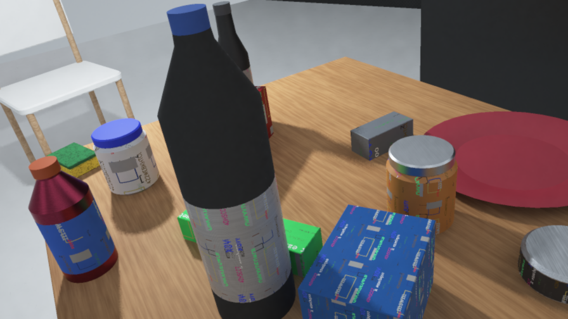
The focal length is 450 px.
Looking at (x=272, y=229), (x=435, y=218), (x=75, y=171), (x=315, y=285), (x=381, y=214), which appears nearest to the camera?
(x=315, y=285)

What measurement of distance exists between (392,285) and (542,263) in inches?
6.75

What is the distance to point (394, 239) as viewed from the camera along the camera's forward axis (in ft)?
1.368

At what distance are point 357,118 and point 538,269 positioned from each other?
45.3 cm

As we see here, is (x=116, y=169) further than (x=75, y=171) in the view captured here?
No

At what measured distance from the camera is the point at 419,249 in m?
0.402

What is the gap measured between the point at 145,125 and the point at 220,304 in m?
0.579

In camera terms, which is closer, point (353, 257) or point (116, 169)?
point (353, 257)

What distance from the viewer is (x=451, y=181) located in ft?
1.638

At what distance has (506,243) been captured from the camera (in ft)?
1.670

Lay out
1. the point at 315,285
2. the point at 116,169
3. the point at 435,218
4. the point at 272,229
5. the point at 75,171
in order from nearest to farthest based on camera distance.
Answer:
the point at 315,285
the point at 272,229
the point at 435,218
the point at 116,169
the point at 75,171

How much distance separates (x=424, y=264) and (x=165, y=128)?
0.256 meters

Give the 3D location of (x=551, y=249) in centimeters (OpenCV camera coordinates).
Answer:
(26.7, 9.0, 44.6)

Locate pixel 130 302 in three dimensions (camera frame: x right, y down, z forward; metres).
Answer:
(-0.175, 0.164, 0.511)

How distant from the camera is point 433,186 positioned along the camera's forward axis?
1.616ft

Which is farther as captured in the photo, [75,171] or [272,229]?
[75,171]

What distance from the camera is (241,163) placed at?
1.187 ft

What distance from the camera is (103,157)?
67.2cm

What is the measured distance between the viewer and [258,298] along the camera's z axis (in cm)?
43.4

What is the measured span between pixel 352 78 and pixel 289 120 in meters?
0.230

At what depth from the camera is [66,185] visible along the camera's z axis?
509 millimetres

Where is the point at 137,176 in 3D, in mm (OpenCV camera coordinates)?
(-227, 27, 695)

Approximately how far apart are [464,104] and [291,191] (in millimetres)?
388
